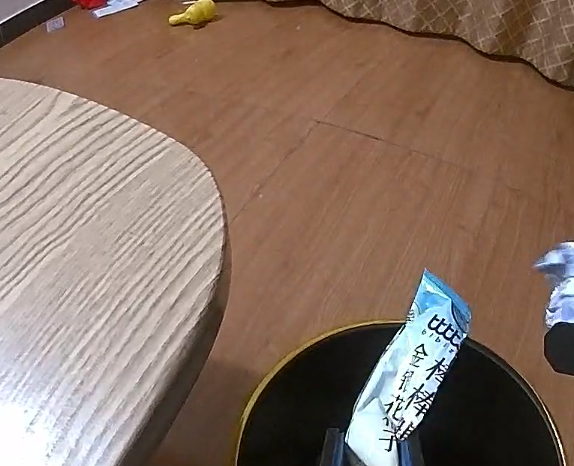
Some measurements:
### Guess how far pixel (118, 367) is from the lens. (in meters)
0.121 m

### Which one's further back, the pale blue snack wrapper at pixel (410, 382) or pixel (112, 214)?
pixel (112, 214)

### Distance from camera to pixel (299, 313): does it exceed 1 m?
no

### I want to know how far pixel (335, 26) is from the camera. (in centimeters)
147.6 cm

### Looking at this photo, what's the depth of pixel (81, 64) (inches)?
53.3 in

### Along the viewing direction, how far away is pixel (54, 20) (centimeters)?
176.8 cm

